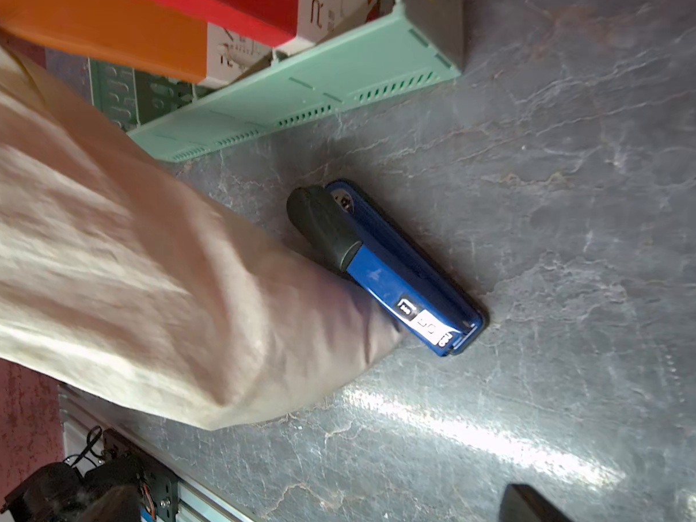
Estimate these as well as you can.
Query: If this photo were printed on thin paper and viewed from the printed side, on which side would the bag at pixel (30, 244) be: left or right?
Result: Left.
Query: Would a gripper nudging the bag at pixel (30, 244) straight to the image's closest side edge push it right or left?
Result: Left.
